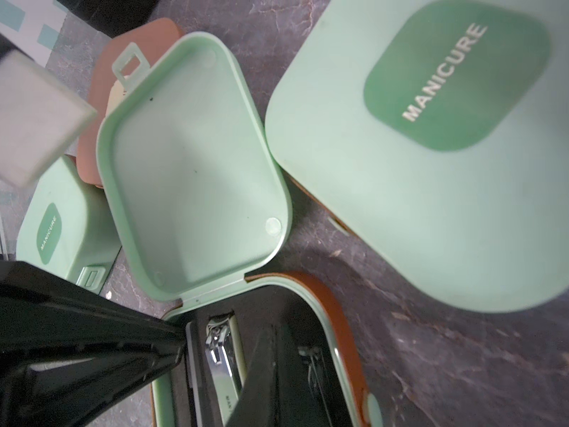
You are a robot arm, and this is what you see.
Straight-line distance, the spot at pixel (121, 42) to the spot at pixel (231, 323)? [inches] Around 8.0 in.
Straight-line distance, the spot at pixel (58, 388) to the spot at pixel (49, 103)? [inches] Around 4.1 in.
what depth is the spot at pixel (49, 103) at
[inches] Around 2.7 in.
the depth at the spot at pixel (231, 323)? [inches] Around 4.7 in.
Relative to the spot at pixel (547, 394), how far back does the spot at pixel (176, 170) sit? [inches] Around 2.2 in.
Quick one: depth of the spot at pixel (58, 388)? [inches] Around 3.9 in.
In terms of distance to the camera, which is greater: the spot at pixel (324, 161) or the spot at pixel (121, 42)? The spot at pixel (121, 42).
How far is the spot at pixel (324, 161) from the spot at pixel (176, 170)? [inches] Around 3.5 in.
